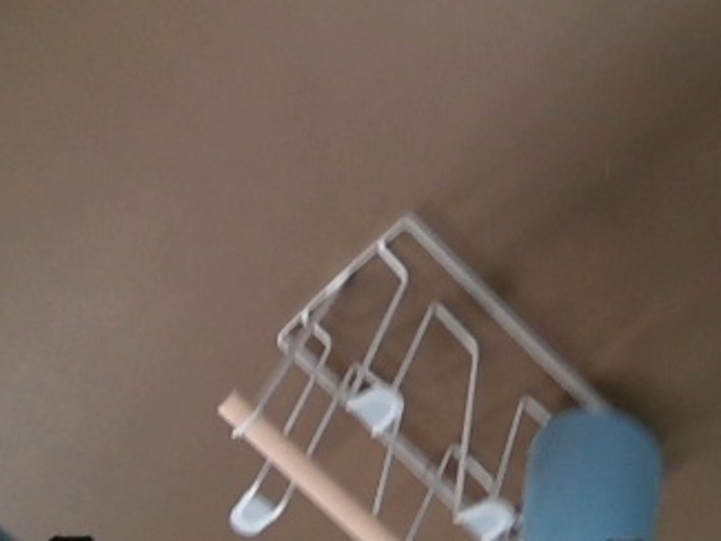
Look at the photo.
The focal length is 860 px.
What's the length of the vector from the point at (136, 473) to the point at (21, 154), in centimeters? 25.9 cm
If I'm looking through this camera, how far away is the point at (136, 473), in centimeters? 67.8 cm
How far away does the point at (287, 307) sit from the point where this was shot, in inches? 22.8 in
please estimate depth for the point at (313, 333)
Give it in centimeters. 58.3 cm
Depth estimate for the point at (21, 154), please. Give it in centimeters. 58.1 cm
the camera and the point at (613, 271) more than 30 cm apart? Yes
